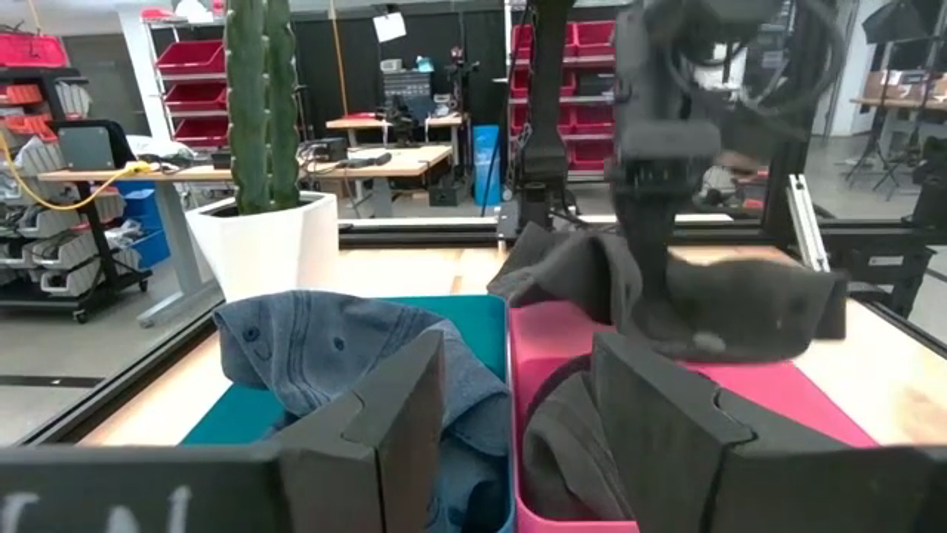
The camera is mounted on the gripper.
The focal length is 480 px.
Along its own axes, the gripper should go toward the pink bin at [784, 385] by 19 cm right and 12 cm down.
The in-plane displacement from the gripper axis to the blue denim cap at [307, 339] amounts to 12 cm left and 9 cm down.
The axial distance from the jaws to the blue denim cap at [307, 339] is 17 cm.
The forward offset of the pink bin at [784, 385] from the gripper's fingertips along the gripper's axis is 18 cm.
